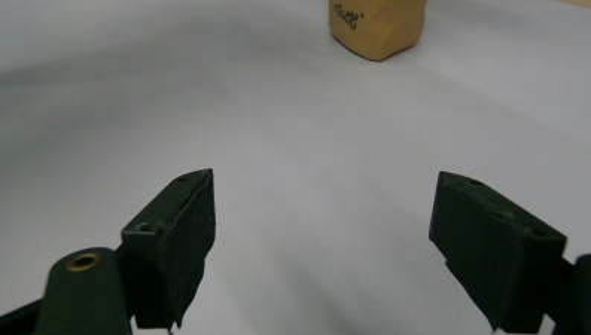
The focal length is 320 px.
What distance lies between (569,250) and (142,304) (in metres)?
0.193

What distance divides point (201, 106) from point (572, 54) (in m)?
0.300

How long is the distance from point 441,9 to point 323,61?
0.142m

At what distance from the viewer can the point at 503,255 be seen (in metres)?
0.071

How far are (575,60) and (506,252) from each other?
0.272 meters

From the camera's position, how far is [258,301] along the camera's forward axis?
0.530ft

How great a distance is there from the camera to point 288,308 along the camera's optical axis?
0.518 ft

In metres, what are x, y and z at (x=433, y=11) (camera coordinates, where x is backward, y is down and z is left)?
(-0.320, -0.155, -0.137)

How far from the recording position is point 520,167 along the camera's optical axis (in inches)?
7.68

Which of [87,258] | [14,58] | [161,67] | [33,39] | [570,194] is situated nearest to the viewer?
[87,258]

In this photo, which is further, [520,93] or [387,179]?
[520,93]

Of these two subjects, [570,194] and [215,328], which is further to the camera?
[570,194]

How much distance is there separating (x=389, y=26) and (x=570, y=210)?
172mm

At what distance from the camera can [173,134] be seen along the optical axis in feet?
0.802

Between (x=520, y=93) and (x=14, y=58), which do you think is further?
(x=14, y=58)

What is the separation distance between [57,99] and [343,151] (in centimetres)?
26.5

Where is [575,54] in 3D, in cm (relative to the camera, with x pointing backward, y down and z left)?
(-25.8, -9.0, -22.3)

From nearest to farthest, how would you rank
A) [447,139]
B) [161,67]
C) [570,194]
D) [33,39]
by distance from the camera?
1. [570,194]
2. [447,139]
3. [161,67]
4. [33,39]

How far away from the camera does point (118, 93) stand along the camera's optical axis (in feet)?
0.940

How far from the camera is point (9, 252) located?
194 mm

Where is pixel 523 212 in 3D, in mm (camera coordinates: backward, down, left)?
(-75, 10, -52)

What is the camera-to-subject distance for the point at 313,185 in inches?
7.98

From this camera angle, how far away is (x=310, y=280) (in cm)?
16.5
